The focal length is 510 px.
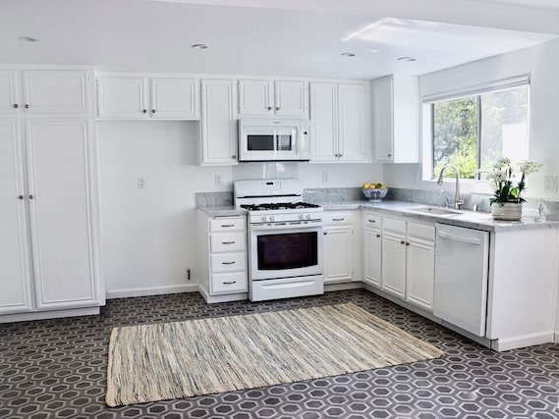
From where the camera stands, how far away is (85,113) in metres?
4.48

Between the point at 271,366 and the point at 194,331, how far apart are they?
986 millimetres

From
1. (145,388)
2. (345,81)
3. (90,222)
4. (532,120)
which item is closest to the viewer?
(145,388)

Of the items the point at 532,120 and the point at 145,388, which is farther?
the point at 532,120

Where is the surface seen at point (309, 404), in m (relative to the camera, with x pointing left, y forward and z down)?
(-0.17, 2.89, 1.10)

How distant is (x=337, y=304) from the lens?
16.1ft

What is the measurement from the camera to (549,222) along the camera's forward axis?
3651 millimetres

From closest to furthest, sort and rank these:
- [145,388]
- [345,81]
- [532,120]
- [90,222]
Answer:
[145,388], [532,120], [90,222], [345,81]

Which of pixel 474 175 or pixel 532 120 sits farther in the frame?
pixel 474 175

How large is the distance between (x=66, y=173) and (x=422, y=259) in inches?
124

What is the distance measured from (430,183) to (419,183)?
0.60 ft

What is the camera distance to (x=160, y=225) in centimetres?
537

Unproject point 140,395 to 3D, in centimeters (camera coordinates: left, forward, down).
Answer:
(81, 303, 109)

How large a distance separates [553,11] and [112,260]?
442 cm

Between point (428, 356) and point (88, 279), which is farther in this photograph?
point (88, 279)

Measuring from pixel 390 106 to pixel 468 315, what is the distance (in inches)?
97.8

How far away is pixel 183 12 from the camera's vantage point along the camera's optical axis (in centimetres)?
295

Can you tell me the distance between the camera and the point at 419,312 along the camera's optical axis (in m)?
4.47

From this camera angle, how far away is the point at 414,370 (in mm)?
3302

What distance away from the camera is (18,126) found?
4.37 meters

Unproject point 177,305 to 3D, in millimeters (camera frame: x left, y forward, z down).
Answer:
(983, 4967, 927)

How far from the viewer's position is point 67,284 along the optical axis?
4597mm

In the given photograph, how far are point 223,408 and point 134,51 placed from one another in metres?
2.72
